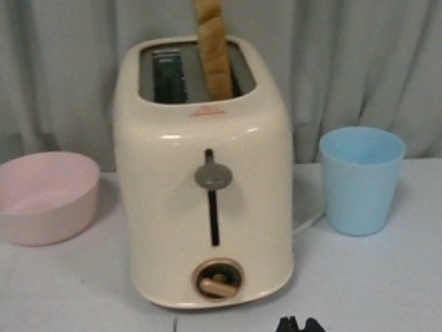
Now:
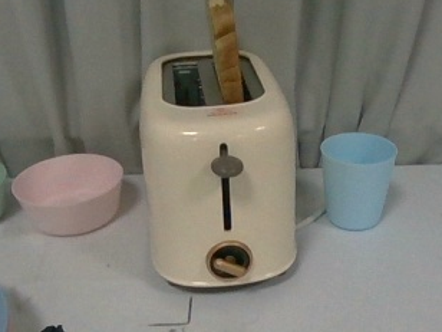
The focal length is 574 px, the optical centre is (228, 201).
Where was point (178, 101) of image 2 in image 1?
[158, 96]
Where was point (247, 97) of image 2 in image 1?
[236, 90]
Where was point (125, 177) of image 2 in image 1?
[103, 176]
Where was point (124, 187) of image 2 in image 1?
[102, 188]
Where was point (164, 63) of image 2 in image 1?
[142, 52]
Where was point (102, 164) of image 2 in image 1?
[77, 163]
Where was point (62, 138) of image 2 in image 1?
[32, 134]
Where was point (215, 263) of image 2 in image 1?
[202, 283]
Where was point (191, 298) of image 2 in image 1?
[176, 319]
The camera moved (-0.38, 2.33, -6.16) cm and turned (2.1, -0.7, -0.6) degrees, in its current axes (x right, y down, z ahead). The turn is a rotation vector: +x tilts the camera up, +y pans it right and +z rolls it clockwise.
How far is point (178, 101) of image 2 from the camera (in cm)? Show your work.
Match in image 1: (158, 96)
Lens distortion: small
Without the rotation = (158, 96) rotated by (-2.1, 0.7, 0.6) degrees = (166, 117)
Shift in y = 117 - 101 = 16 px
Pixels from centre = 117 - 201 = -84 px
Depth = (focal length * move down - pixels from centre * move ahead) / shift = (574 * 2.33 - (-84) * (-6.16)) / 16 = (1337.42 - 517.44) / 16 = 819.98 / 16 = 51.2 cm
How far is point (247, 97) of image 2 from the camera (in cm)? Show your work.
Match in image 1: (236, 90)
Lens distortion: small
Without the rotation = (236, 90) rotated by (-2.1, 0.7, 0.6) degrees = (244, 112)
Shift in y = 112 - 97 = 15 px
Pixels from centre = 112 - 201 = -89 px
Depth = (focal length * move down - pixels from centre * move ahead) / shift = (574 * 2.33 - (-89) * (-6.16)) / 15 = (1337.42 - 548.24) / 15 = 789.18 / 15 = 52.6 cm
